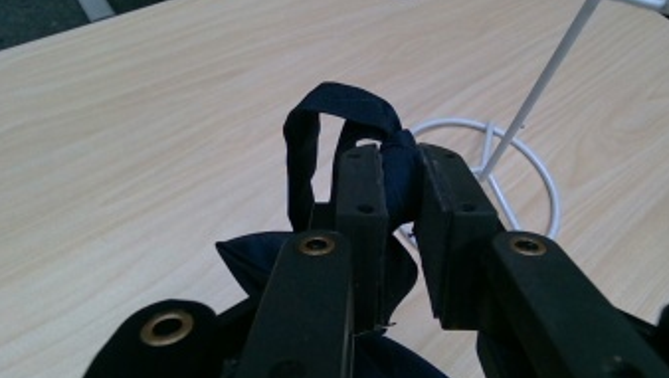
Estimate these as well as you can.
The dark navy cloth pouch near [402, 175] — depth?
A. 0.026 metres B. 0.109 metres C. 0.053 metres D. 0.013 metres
B
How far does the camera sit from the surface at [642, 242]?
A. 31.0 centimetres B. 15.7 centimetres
A
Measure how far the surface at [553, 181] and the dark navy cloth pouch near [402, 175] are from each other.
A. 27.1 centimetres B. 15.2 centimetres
A
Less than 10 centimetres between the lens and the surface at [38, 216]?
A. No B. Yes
A
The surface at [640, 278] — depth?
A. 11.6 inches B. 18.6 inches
A
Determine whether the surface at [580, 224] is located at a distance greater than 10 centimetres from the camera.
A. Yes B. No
A
